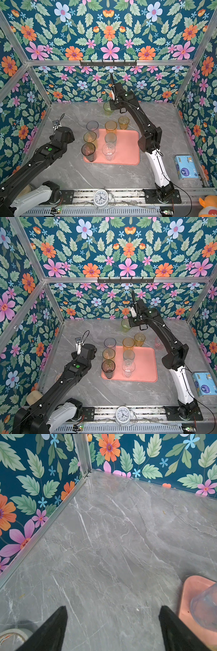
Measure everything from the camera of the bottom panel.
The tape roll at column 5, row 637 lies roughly 10 in from the fingertips.
